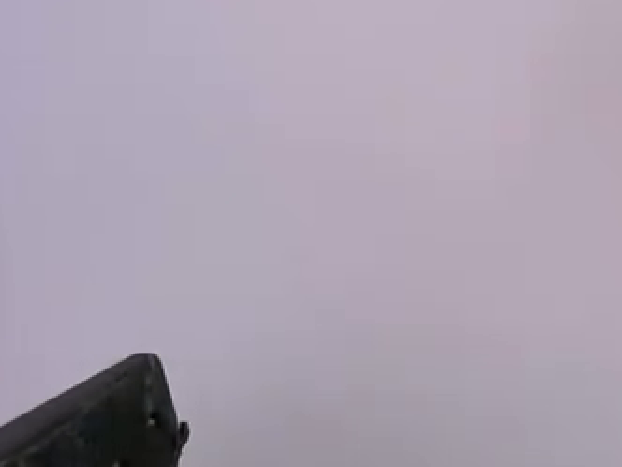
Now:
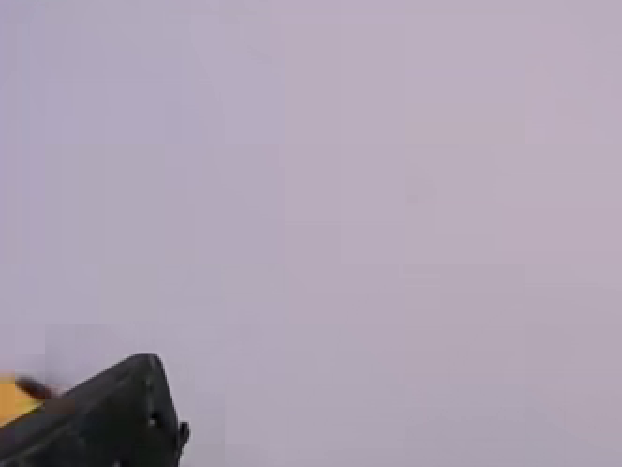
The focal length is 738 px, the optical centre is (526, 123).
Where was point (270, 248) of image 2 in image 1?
[9, 42]
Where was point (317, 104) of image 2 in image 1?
out of view
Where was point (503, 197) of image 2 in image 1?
out of view
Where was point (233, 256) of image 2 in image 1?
out of view
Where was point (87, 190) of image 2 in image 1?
out of view
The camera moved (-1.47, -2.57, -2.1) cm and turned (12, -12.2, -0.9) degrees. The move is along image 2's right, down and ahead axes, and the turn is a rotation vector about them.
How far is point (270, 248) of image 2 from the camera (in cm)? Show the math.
In image 1: (9, 42)
Lens distortion: too large to triangulate
Depth by eye: about 30.3 cm
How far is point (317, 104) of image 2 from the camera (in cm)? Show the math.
In image 1: out of view, so can't triangulate
Depth by eye: about 34.2 cm
